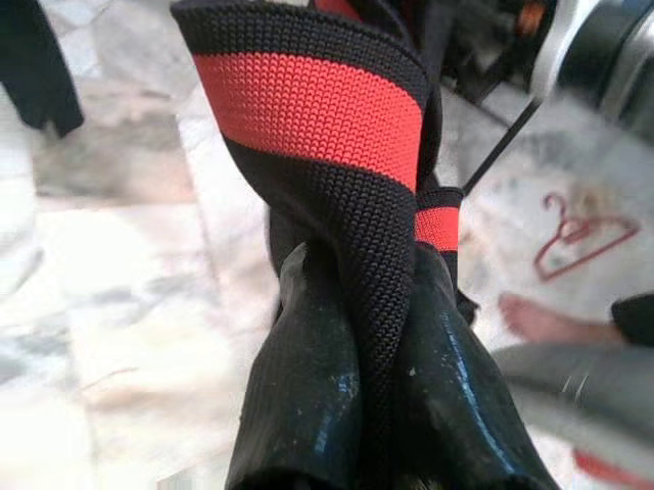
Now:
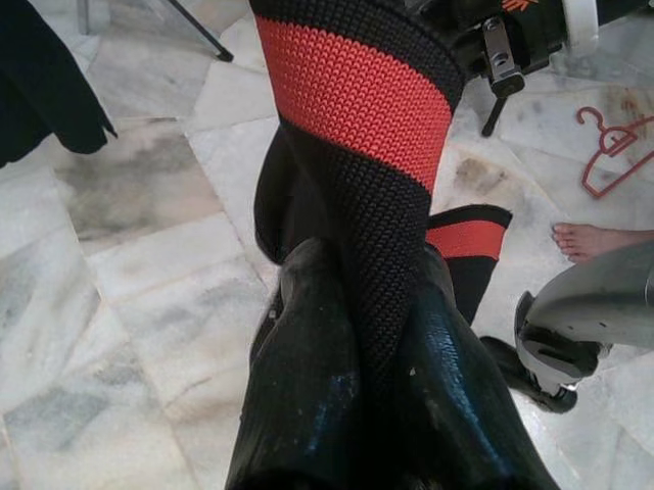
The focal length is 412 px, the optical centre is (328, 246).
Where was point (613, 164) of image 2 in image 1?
[566, 252]
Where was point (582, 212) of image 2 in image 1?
[530, 289]
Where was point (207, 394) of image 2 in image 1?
[133, 383]
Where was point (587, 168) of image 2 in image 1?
[542, 250]
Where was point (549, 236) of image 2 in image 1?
[496, 303]
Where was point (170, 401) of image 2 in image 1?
[91, 382]
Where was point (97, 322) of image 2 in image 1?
[34, 283]
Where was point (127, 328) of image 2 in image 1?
[65, 296]
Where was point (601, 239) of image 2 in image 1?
[540, 318]
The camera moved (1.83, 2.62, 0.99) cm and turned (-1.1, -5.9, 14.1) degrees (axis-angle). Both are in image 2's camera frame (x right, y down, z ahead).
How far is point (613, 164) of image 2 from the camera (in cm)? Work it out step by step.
In image 1: (566, 252)
Lens distortion: small
Without the rotation = (566, 252) rotated by (1.1, 5.9, -14.1) degrees = (619, 177)
Parallax in y = 177 − 164 = 13 px
Pixels from centre = 177 − 246 = -69 px
Depth = (focal length × move down − pixels from centre × move ahead) ÷ parallax = (412 × 2.62 − (-69) × 0.99) ÷ 13 = (1079.44 − (-68.31)) ÷ 13 = 1147.75 ÷ 13 = 88.3 cm
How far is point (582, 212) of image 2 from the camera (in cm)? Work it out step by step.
In image 1: (530, 289)
Lens distortion: small
Without the rotation = (530, 289) rotated by (1.1, 5.9, -14.1) degrees = (589, 225)
Parallax in y = 225 − 212 = 13 px
Pixels from centre = 225 − 246 = -21 px
Depth = (focal length × move down − pixels from centre × move ahead) ÷ parallax = (412 × 2.62 − (-21) × 0.99) ÷ 13 = (1079.44 − (-20.79)) ÷ 13 = 1100.23 ÷ 13 = 84.6 cm
